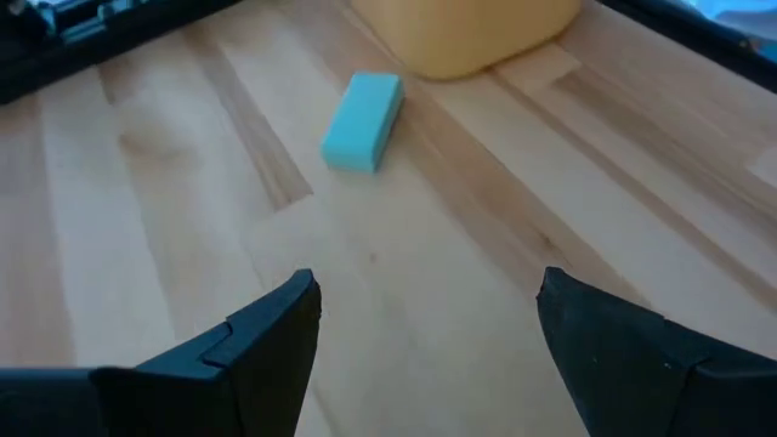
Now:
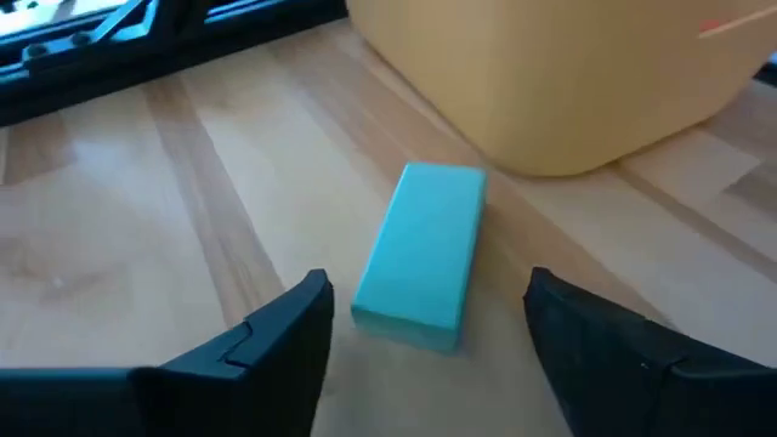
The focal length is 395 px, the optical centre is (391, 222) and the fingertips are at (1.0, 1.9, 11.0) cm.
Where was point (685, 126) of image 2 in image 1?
[543, 40]
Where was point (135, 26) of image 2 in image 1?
out of view
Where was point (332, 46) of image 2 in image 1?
out of view
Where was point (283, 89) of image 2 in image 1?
[277, 29]
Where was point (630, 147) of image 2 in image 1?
[500, 53]
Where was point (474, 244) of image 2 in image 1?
[390, 121]
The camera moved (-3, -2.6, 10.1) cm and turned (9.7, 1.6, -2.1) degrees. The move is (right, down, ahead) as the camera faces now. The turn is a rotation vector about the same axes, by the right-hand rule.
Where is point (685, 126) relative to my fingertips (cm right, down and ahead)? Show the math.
Same point in image 1: (543, 40)
Lens distortion: small
Without the rotation = (543, 40) rotated by (-9.7, -1.6, 2.1) degrees = (527, 122)
Shift in x = 527 − 685 = -158 px
Pixels from centre = 527 − 391 = 136 px
Depth = (focal length × move right − pixels from centre × move ahead) / shift = (395 × (-3) − 136 × 10.1) / (-158) = (-1185 − 1373.6) / (-158) = -2558.6 / (-158) = 16.2 cm
Right of the camera = (x − centre x) × depth / focal length = (685 − 391) × 16.2 / 395 = 12.1 cm
Down from the camera = (y − centre y) × depth / focal length = (126 − 222) × 16.2 / 395 = -3.9 cm
From the fingertips = (right, down, depth) − fingertips = (12.1, -3.9, 16.2) − (1.0, 1.9, 11.0) = (11.1, -5.8, 5.2) cm
Between the fingers? no
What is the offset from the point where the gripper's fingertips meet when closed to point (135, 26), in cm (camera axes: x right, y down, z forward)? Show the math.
Same point in image 1: out of view, so can't triangulate
Depth ≈ 21.5 cm
Right of the camera ≈ -14.2 cm
Down from the camera ≈ -10.9 cm
From the fingertips = (right, down, depth) − fingertips = (-14.2, -10.9, 21.5) − (1.0, 1.9, 11.0) = (-15.2, -12.8, 10.5) cm
Between the fingers? no
